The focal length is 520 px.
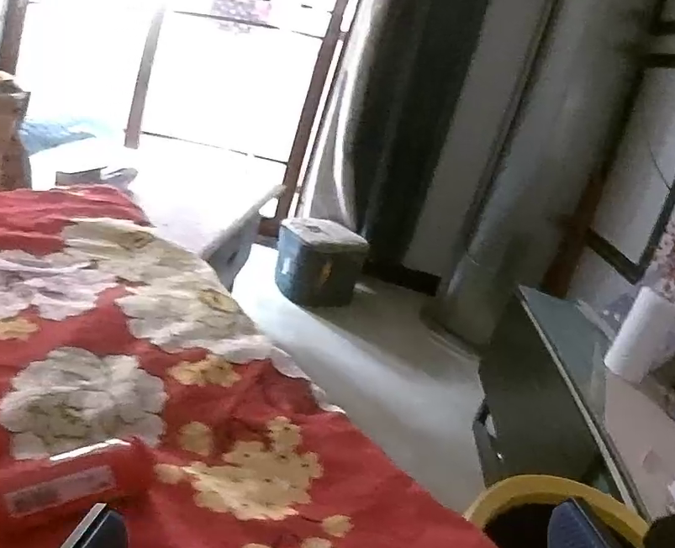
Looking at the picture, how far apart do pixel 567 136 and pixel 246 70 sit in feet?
4.548

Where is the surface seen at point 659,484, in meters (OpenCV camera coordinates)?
(0.495, 0.296, 0.629)

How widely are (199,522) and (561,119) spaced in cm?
170.5

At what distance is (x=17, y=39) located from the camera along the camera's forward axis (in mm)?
2032

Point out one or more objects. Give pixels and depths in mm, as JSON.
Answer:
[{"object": "red packet", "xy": [71, 484], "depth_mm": 207}]

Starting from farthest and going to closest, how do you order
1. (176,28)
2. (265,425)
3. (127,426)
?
(176,28), (265,425), (127,426)

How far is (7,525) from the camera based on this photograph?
18.1cm

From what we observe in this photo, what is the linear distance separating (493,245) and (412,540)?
1.632m

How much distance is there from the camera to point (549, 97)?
158.2cm

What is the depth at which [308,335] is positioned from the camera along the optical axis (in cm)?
163.7

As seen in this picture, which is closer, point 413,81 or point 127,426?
point 127,426

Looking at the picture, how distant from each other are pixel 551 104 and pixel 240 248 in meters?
1.114

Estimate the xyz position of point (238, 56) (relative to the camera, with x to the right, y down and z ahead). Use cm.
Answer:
(-43.6, -100.1, 218.5)

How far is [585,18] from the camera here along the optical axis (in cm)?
146.0

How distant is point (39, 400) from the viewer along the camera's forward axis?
26.7 cm

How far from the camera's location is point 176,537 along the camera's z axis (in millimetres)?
217

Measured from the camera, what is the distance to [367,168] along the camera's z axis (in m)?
1.917

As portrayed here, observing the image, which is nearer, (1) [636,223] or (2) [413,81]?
(1) [636,223]
